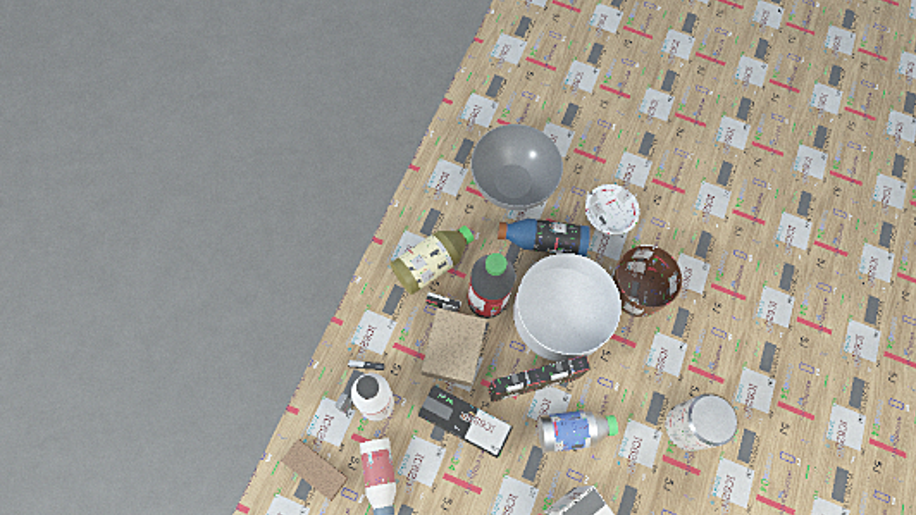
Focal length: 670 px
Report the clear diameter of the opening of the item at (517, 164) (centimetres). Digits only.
15.5
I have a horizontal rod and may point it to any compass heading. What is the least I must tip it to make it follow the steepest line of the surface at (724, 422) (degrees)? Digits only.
0
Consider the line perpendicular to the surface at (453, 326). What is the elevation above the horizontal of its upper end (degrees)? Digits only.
90
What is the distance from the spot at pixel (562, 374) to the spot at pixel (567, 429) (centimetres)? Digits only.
8.4
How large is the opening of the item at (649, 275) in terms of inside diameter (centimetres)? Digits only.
10.4
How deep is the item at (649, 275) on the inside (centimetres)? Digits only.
6.7
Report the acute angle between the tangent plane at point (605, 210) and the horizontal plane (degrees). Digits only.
0
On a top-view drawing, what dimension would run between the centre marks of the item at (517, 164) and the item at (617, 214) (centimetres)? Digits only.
18.1
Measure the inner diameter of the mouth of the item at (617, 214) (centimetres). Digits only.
8.6
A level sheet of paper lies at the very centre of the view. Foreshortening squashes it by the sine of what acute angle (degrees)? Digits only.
70
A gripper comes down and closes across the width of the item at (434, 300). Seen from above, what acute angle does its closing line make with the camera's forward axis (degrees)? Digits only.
17
